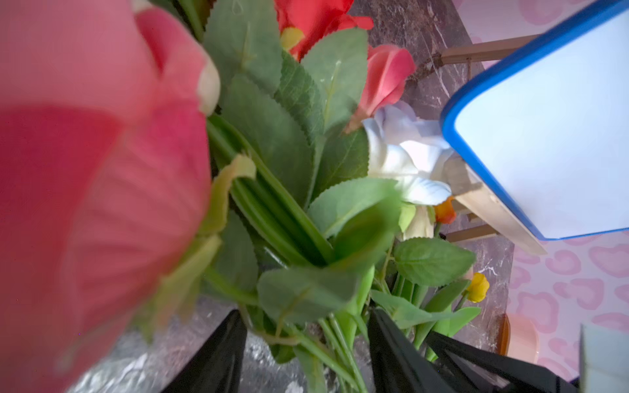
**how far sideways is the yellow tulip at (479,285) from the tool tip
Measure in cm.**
right by 25.1 cm

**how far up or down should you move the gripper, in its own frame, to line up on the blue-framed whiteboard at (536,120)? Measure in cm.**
up by 7.3 cm

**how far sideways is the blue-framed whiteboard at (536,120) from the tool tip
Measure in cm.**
right by 9.7 cm

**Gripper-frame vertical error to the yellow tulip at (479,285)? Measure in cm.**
down by 16.6 cm

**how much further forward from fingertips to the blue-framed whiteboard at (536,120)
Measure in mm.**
about 34 mm

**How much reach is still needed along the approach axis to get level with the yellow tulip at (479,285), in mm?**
about 168 mm

